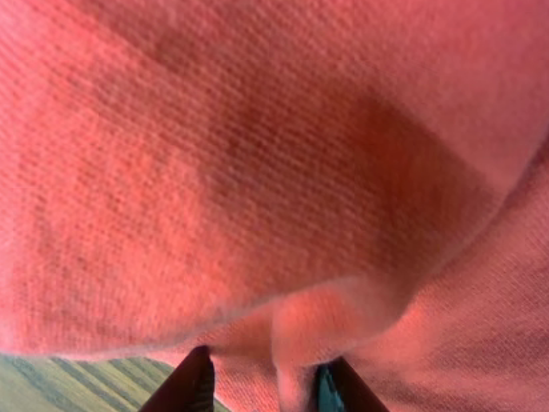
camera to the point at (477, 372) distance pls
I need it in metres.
That's 0.087 metres.
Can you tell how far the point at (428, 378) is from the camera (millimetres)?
Approximately 91 millimetres.
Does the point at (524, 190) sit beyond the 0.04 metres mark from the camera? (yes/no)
yes
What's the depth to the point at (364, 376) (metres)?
0.095 metres, roughly.
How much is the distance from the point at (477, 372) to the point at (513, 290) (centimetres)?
I get 2.3 centimetres.
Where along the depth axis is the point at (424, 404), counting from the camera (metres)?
The camera is 0.095 metres from the point at (424, 404).
